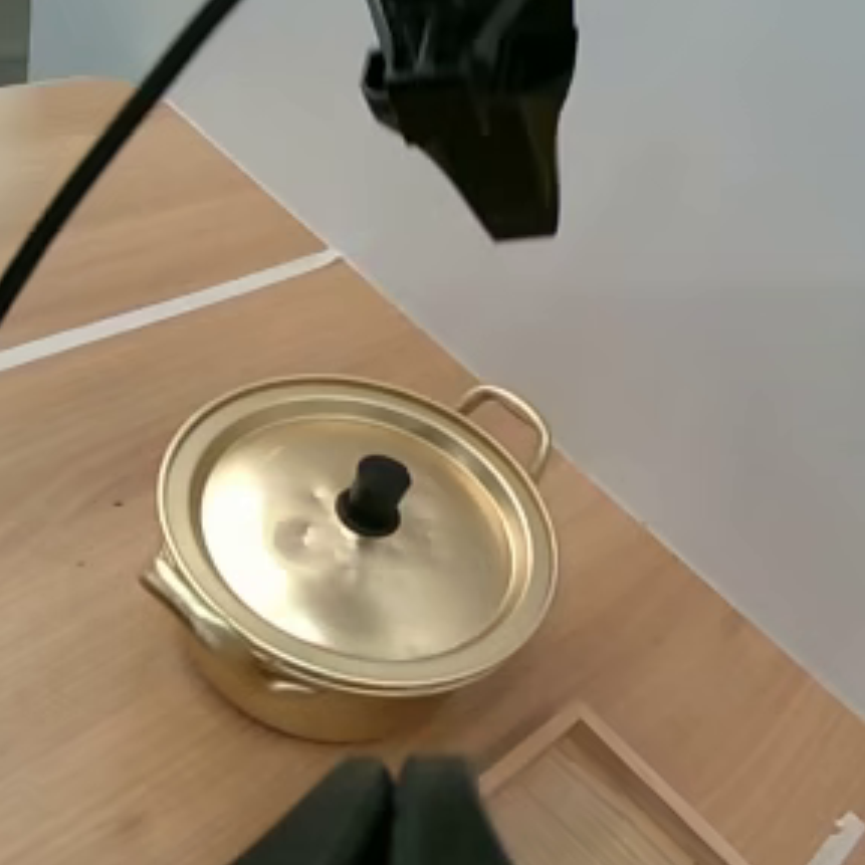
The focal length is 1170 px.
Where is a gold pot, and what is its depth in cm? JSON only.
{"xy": [357, 562], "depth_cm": 46.8}
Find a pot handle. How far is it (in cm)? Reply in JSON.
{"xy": [516, 405], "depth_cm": 55.0}
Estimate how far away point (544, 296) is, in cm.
65.0
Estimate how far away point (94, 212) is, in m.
0.69
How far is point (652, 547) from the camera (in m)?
0.66
